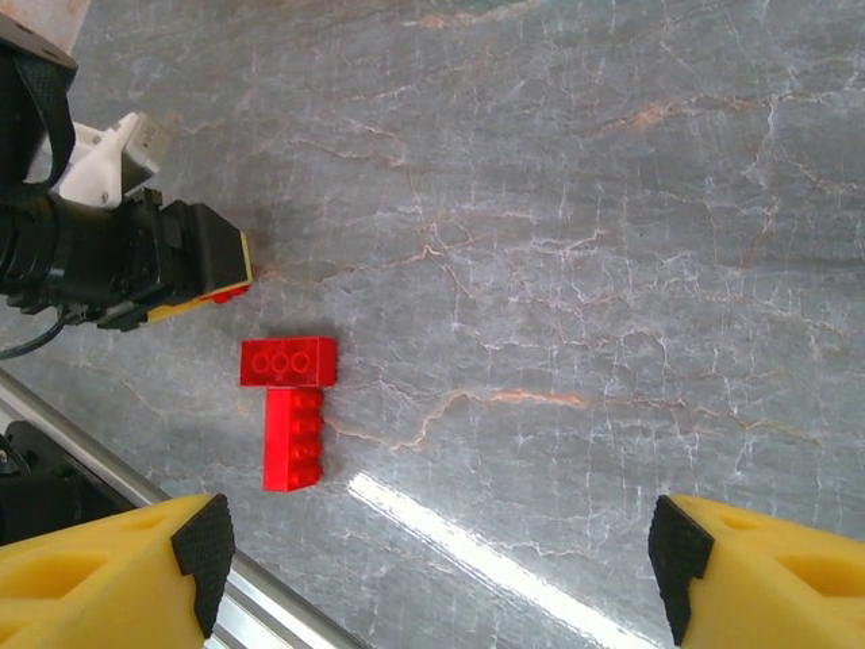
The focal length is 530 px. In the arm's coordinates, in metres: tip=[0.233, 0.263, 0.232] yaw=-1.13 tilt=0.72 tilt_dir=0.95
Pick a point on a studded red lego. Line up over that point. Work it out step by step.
Studded red lego: pixel (277, 361)
Going straight down, the gripper lands at: (593, 441)
Offset right in the image ~ -0.197 m
Offset up in the image ~ 0.048 m
Image right, in the arm's axes = (cos(yaw), sin(yaw)) = (cos(-1.13), sin(-1.13)) = (0.427, -0.904)
Image up, in the arm's axes = (-sin(yaw), cos(yaw)) = (0.904, 0.427)
Move = offset right * image right + offset up * image up = -0.197 * (0.427, -0.904) + 0.048 * (0.904, 0.427) = (-0.041, 0.199) m
New position = tip + move = (0.233, 0.263) + (-0.041, 0.199) = (0.192, 0.462) m
Length of the move = sqrt((-0.041)**2 + 0.199**2) = 0.203 m
Lined up before the move (within 0.02 m)? 0.203 >= 0.02, so no
